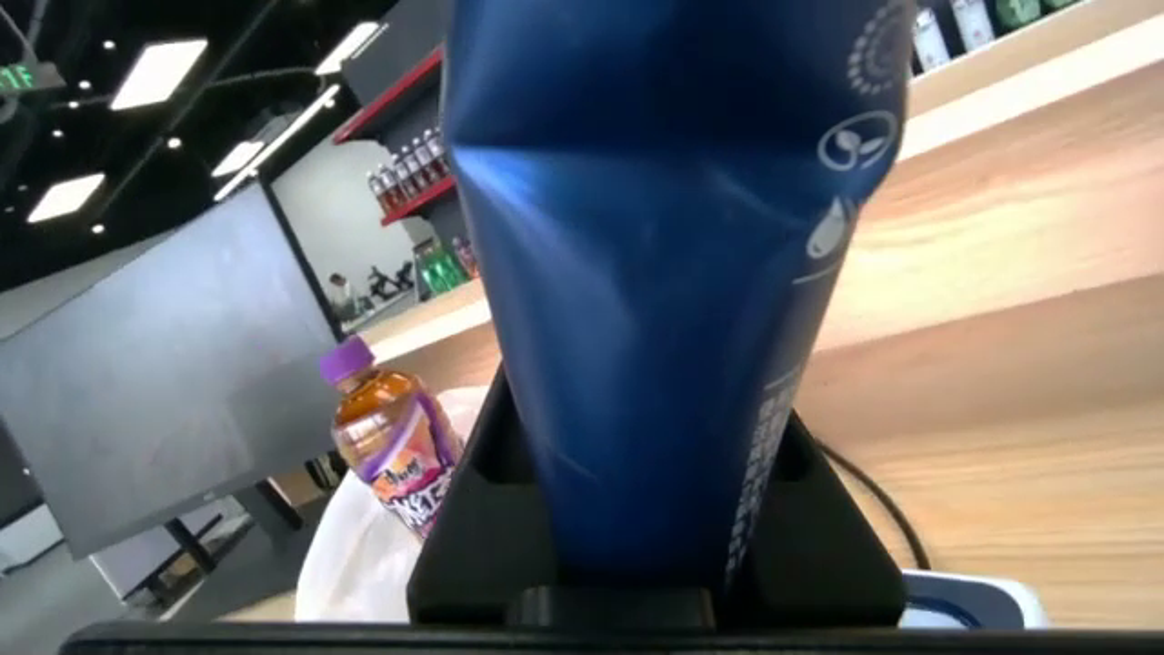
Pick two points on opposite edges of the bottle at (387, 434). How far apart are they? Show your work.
Real size: about 6.3 cm
Opposite edges: (351, 469), (430, 394)
Size in pixels = sqrt((430 - 351)^2 + (469 - 394)^2) = 109 px
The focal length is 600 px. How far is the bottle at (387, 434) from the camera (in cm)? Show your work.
Distance from the camera = focal length * real size / size in pixels = 600 * 6.3 / 109 = 34.7 cm
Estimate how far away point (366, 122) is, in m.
2.15
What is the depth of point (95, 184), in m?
3.86
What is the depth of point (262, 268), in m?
0.60
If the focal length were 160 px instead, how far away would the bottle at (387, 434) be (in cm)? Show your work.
Distance from the camera = focal length * real size / size in pixels = 160 * 6.3 / 109 = 9.2 cm
